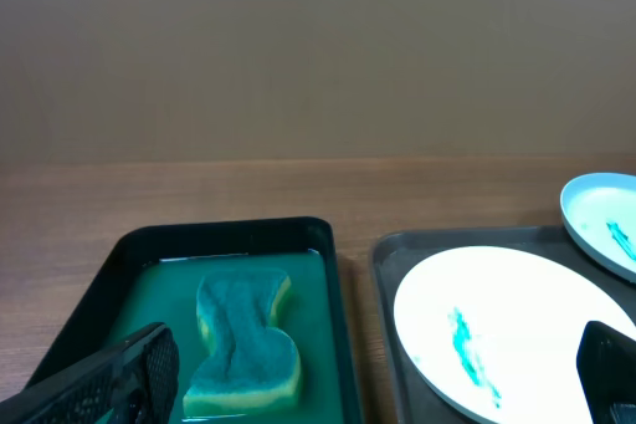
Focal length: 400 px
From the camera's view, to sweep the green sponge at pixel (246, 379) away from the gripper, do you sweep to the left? Yes
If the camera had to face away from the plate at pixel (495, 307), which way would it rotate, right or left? Left
